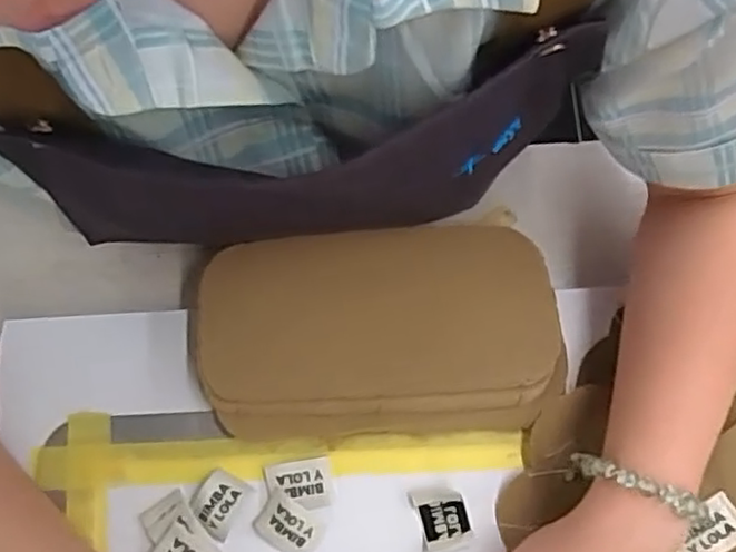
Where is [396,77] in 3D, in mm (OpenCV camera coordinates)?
(11, -76, 289)

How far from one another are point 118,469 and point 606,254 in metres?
0.317

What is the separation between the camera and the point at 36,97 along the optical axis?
282mm

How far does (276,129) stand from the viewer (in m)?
0.340

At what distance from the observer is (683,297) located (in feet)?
1.197

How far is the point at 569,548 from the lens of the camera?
0.349 meters

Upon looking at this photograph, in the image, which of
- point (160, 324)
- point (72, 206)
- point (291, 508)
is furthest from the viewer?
point (160, 324)

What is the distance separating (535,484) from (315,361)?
0.458 ft

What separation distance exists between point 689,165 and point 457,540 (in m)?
0.227

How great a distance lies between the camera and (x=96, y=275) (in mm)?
472

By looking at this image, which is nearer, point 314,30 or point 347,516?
point 314,30

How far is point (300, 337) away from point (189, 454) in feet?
0.306

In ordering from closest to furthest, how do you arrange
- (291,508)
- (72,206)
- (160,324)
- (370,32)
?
(370,32), (72,206), (291,508), (160,324)

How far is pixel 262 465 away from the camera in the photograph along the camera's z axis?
0.408 metres

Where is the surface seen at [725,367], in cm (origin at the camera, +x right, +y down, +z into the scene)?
(17.6, 4.6, 35.7)

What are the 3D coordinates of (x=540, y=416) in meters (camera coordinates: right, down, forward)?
(0.096, 0.079, 0.403)

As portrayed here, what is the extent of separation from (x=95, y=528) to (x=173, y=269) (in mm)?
161

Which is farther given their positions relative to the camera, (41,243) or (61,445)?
(41,243)

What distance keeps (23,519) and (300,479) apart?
14.2cm

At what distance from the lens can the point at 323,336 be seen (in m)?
0.409

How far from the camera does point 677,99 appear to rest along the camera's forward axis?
31.3 centimetres

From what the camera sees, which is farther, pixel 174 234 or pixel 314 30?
pixel 174 234

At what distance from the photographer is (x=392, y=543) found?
0.396 m
